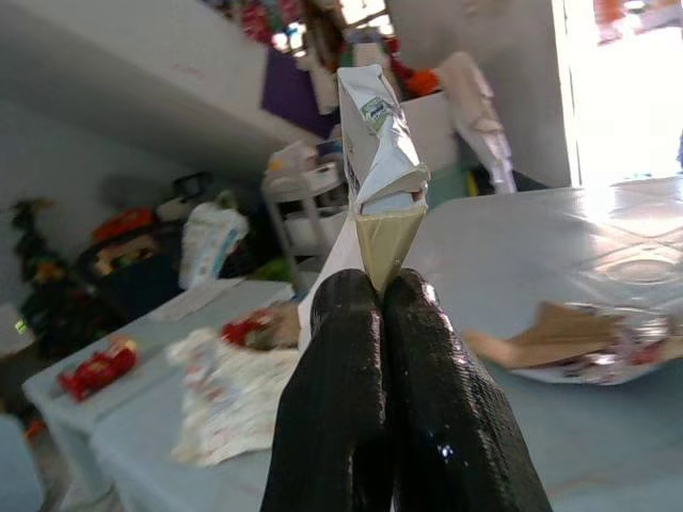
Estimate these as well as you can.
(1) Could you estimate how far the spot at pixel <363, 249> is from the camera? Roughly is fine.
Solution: 9 centimetres
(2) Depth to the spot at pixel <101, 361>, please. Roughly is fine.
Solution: 109 centimetres
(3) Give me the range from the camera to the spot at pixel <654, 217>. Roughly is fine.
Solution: 52 centimetres
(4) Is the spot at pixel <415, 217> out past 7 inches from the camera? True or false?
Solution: false
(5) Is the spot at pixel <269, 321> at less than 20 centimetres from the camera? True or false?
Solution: false
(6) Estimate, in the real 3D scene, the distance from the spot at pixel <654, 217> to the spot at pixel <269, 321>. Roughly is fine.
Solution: 47 centimetres
